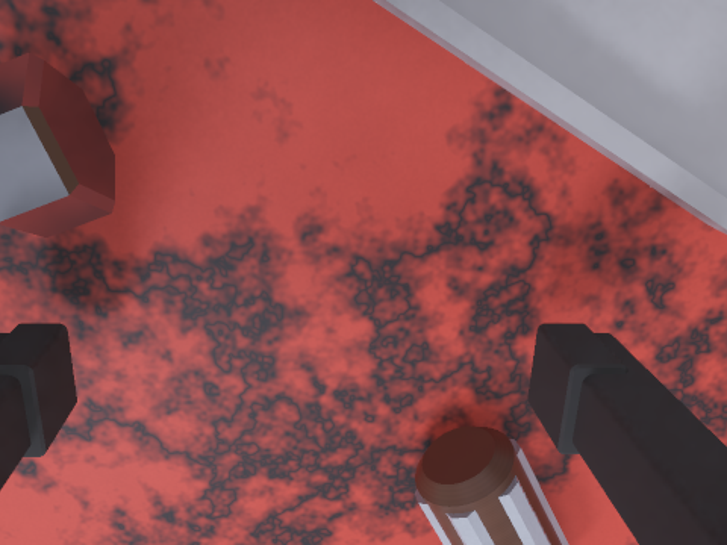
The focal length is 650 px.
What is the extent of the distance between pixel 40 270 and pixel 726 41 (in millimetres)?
137

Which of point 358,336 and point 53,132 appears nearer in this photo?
point 53,132

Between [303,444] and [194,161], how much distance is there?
6.9 cm

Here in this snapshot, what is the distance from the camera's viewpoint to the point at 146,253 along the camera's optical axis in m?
0.13

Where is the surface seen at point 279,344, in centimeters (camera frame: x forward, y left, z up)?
(13.9, 1.8, -1.6)

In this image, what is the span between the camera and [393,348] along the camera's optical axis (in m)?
0.14

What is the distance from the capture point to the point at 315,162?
0.12 m

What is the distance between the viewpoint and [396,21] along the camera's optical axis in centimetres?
11.6

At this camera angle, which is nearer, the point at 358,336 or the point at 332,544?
the point at 358,336

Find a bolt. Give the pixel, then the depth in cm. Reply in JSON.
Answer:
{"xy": [8, 158], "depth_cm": 9.4}

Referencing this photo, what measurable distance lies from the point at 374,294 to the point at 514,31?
5.7cm

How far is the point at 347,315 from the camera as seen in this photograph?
138mm

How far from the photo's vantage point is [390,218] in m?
0.13

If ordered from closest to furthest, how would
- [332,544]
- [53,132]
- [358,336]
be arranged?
1. [53,132]
2. [358,336]
3. [332,544]

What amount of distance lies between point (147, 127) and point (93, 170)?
0.02 metres

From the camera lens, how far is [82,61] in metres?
0.11

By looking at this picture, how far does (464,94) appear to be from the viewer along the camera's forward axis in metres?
0.12

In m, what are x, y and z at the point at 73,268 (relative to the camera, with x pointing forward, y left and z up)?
(0.128, 0.059, 0.001)
